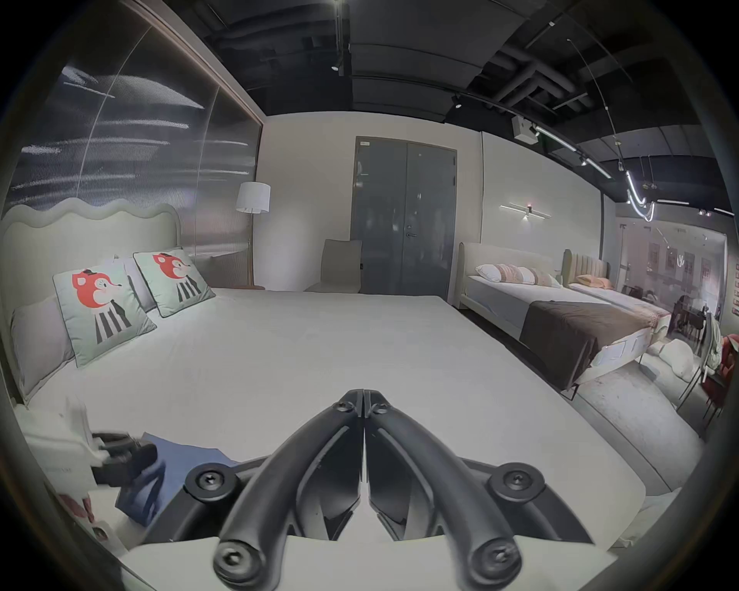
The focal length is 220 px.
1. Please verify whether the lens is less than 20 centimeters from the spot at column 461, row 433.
No.
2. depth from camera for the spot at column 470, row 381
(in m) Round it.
0.51 meters.
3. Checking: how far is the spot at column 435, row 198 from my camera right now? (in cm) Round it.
277 centimeters.
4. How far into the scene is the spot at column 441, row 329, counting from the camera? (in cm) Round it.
87 centimeters.
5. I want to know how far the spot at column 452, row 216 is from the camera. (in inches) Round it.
112 inches.
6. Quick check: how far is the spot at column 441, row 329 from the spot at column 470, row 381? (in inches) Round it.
15 inches.
